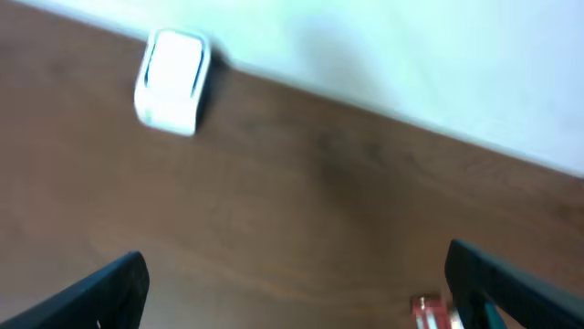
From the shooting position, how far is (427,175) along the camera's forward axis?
53.5cm

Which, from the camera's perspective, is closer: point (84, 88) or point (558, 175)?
point (84, 88)

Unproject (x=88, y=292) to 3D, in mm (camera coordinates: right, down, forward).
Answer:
(-47, 30, 68)

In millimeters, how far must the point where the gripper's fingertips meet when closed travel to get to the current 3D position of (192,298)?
357

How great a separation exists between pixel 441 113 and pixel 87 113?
582 mm

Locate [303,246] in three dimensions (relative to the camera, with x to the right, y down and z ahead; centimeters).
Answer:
(2.1, 12.5, 44.7)

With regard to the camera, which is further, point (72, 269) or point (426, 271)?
point (426, 271)

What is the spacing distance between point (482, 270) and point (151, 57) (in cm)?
45.3

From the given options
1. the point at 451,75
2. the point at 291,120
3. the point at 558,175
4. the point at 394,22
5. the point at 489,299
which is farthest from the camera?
the point at 558,175

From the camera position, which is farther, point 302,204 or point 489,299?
point 302,204

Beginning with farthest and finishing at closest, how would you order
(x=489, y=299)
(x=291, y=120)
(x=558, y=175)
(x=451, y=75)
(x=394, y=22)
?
(x=558, y=175) → (x=291, y=120) → (x=451, y=75) → (x=394, y=22) → (x=489, y=299)

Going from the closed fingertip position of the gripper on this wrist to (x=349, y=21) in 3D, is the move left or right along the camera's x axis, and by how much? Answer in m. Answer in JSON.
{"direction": "right", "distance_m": 0.079}

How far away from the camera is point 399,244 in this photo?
18.83 inches

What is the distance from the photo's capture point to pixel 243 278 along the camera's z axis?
0.415 meters

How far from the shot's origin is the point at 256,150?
1.599 feet

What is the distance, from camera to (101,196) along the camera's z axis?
0.416 m

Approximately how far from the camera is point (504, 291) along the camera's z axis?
7.0 centimetres

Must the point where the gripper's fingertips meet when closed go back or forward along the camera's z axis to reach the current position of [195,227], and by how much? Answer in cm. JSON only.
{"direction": "forward", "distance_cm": 33.2}

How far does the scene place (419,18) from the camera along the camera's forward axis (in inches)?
14.24

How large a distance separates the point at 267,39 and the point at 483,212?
48.0 centimetres

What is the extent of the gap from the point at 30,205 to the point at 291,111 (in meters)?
0.405

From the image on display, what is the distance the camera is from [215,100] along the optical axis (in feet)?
1.651

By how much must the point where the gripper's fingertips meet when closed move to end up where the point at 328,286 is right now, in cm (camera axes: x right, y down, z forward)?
(5.8, 14.6, 33.9)

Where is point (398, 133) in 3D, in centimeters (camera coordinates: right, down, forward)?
(20.5, -5.5, 55.5)

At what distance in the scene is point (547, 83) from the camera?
0.410 metres

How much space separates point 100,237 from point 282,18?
1.270 ft

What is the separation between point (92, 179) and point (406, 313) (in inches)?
19.74
